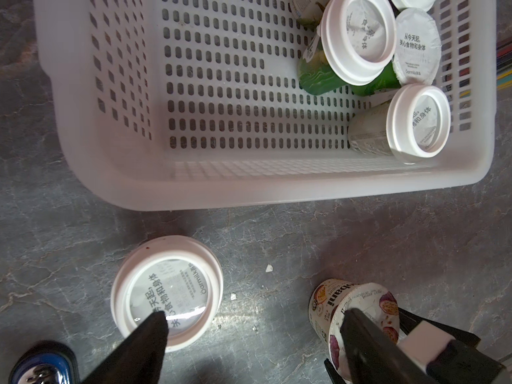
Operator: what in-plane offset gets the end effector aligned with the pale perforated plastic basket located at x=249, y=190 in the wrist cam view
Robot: It needs 0.3 cm to the left and 3.0 cm up.
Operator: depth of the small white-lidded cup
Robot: Roughly 15.4 cm.
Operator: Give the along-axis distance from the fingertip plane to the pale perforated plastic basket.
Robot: Around 5.8 cm to go.
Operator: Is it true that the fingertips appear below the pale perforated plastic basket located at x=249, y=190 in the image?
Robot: Yes.
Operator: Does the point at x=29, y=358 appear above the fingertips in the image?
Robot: No.
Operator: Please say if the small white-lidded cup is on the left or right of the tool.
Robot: I'm going with left.
